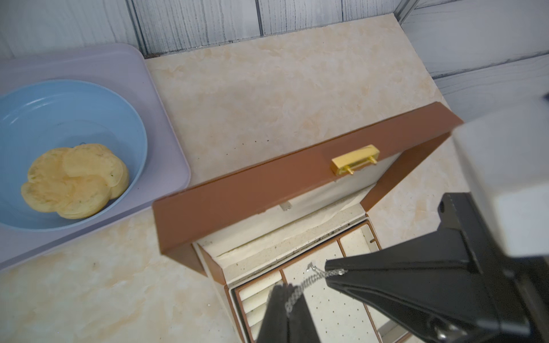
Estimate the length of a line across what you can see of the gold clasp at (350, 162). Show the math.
Real size ≈ 3.3 cm
Edge pixels: (332, 170), (379, 152)
Apparent size = √((379 − 332)² + (170 − 152)²) = 50 px
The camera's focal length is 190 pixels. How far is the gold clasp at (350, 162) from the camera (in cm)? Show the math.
Distance from the camera = focal length × real size ÷ apparent size = 190 × 3.3 ÷ 50 = 12.5 cm
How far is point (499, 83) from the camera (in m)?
0.439
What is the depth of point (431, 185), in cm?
41.8
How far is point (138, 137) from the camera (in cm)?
28.4
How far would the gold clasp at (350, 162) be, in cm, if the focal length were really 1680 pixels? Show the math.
Distance from the camera = focal length × real size ÷ apparent size = 1680 × 3.3 ÷ 50 = 110.9 cm
